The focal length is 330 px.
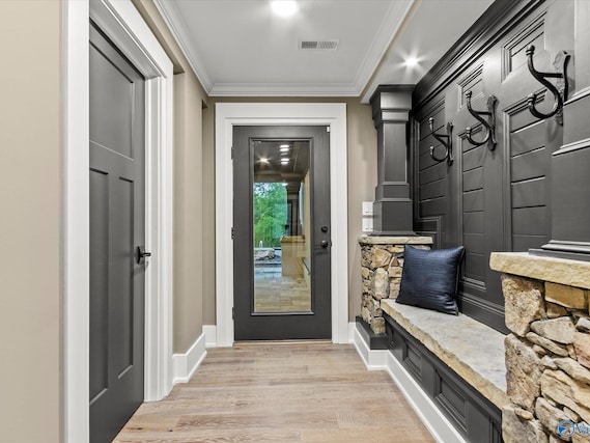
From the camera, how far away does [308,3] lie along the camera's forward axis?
6.49 ft

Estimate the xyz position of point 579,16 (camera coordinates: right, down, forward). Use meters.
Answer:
(0.77, -0.56, 0.92)

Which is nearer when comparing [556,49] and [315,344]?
[556,49]

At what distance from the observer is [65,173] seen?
1.13m

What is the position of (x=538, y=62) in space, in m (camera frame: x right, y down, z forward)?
(1.11, -0.73, 1.55)

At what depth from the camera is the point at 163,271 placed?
7.04ft

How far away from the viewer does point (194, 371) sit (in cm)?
254

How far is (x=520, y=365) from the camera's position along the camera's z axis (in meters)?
1.01

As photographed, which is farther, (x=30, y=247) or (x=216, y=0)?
(x=216, y=0)

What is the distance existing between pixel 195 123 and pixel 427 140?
6.17 ft

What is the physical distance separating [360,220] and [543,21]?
195 centimetres

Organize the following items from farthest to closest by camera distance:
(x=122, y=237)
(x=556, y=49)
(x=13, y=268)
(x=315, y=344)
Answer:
(x=315, y=344), (x=122, y=237), (x=556, y=49), (x=13, y=268)

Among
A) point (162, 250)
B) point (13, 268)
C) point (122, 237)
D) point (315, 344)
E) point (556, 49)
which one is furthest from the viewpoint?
point (315, 344)

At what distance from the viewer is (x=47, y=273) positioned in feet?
3.47

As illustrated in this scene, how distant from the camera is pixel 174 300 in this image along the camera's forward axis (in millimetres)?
2356

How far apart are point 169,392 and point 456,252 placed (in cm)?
209

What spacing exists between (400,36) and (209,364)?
8.96 ft

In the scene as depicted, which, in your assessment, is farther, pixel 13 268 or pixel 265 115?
pixel 265 115

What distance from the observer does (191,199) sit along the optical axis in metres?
2.58

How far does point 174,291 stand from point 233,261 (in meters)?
0.84

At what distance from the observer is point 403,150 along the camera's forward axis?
9.39 feet

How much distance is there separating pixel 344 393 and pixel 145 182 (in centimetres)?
188

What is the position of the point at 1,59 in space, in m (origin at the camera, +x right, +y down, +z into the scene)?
(-0.81, -0.45, 0.91)
